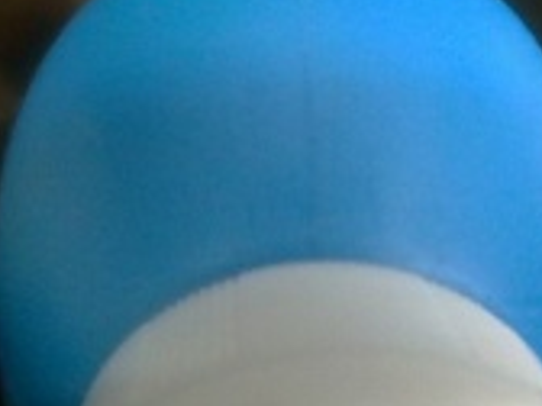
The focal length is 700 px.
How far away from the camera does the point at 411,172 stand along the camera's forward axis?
68mm

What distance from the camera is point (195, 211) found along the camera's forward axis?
0.067m

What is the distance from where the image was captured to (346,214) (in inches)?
2.63

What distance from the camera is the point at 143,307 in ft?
0.221

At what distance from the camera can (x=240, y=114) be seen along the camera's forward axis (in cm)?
6.6

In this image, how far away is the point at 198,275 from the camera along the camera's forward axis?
0.067m

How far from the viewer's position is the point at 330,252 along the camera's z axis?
0.067 m

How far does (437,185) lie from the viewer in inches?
2.70

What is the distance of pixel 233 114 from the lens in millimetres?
66
